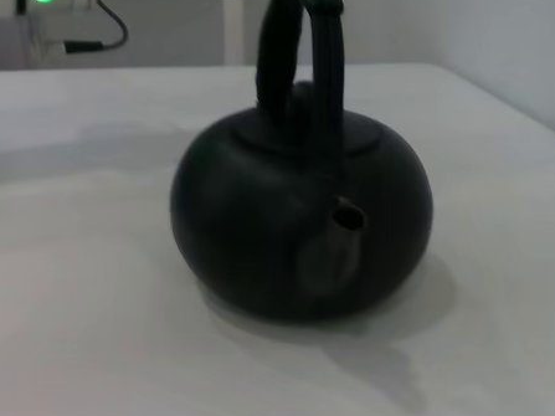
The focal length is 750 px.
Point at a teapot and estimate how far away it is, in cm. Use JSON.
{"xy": [303, 229], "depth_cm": 32.1}
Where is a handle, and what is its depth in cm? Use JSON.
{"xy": [329, 80], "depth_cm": 31.8}
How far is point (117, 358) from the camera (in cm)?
33.7
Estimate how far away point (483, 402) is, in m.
0.33
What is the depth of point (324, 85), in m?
0.32
